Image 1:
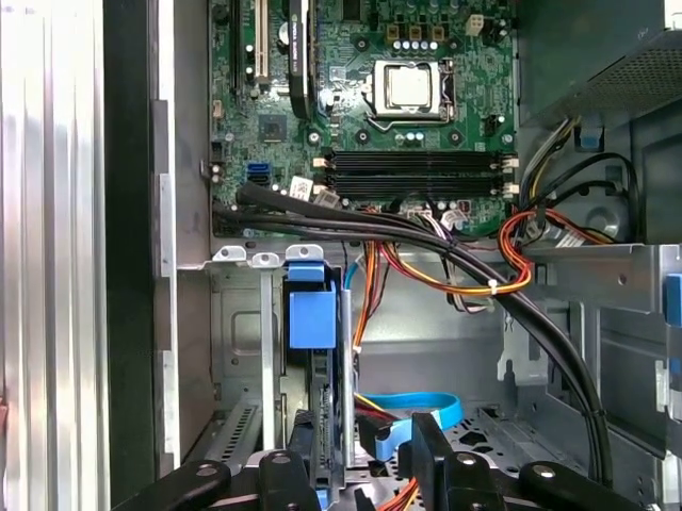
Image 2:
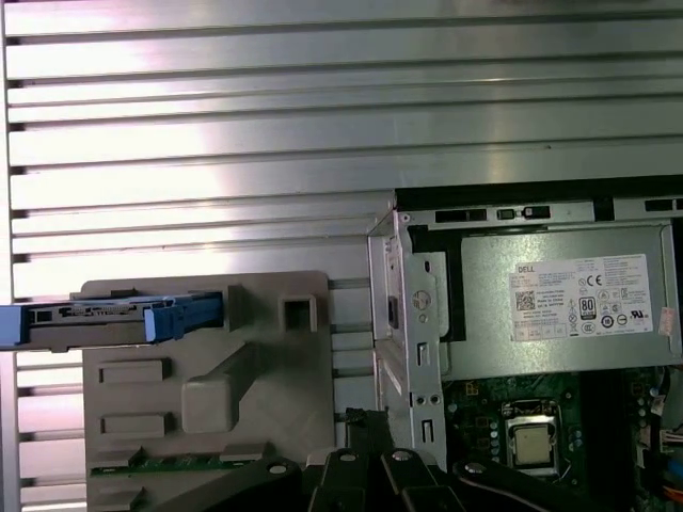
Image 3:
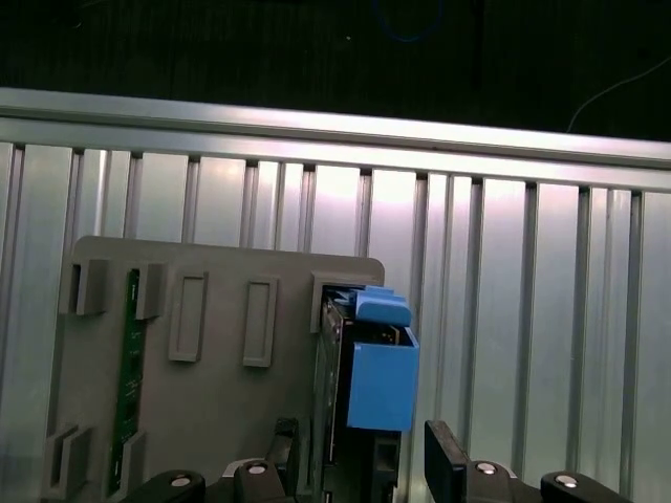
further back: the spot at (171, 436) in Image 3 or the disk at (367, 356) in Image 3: The spot at (171, 436) in Image 3.
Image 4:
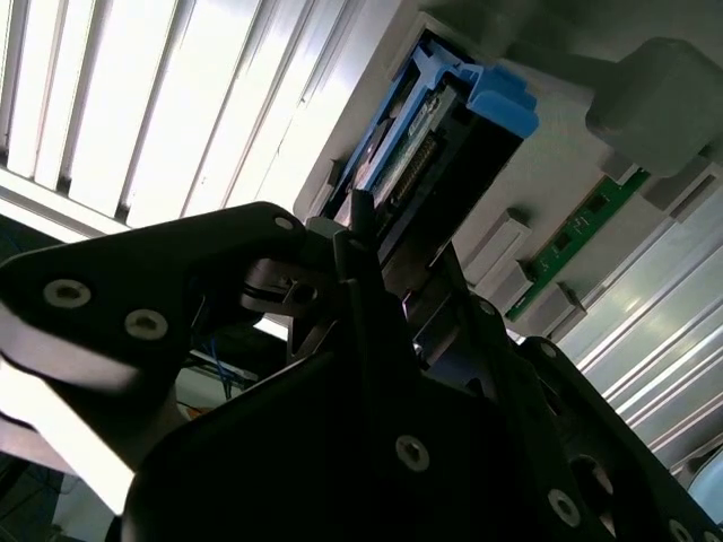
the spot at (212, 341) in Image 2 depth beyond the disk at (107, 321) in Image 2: 5.8 in.
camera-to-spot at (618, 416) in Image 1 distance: 8.9 in.
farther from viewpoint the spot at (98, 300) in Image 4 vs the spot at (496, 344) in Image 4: The spot at (496, 344) in Image 4.
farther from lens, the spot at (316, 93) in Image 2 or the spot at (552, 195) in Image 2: The spot at (316, 93) in Image 2.
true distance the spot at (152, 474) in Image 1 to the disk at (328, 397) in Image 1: 3.2 in.
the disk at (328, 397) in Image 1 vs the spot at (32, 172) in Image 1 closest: The disk at (328, 397) in Image 1.
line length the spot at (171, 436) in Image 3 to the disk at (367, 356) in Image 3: 8.0 in.
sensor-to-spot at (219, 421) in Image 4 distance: 2.6 in.
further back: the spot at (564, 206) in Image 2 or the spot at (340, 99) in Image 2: The spot at (340, 99) in Image 2.
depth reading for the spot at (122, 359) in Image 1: 6.8 in.
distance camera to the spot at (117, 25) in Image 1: 6.8 in.
